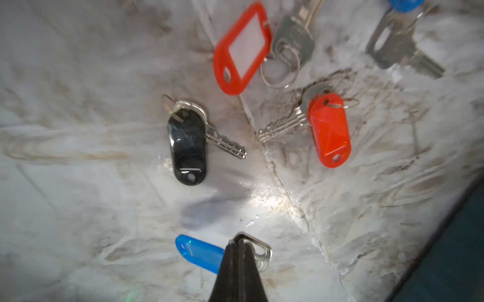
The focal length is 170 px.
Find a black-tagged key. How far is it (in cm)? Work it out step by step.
Position in the image: (185, 132)
Endpoints: (184, 109), (191, 185)
Span in the image = √((191 - 184)² + (185 - 109)²) = 76 px
Actual span ≈ 4.9 cm
Depth = focal length × actual span / span in the image = 170 × 4.9 / 76 = 11.0 cm
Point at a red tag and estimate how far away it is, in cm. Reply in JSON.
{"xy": [242, 49], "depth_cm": 7.8}
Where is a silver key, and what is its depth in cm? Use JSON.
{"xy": [229, 146], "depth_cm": 11.4}
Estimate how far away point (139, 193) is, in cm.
12.3
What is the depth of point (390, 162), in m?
0.124
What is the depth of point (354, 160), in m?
0.122
